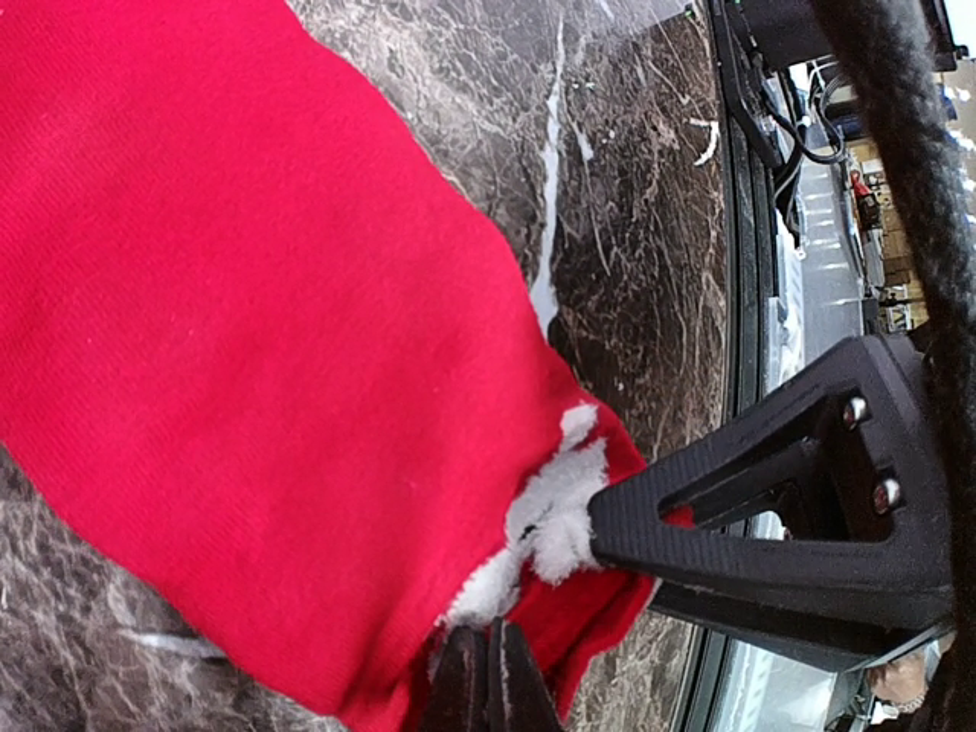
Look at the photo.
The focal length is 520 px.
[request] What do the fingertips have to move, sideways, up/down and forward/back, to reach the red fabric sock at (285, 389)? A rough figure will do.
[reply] 29 mm to the left / 52 mm up / 3 mm forward
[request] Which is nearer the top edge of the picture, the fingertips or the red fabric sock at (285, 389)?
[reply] the red fabric sock at (285, 389)
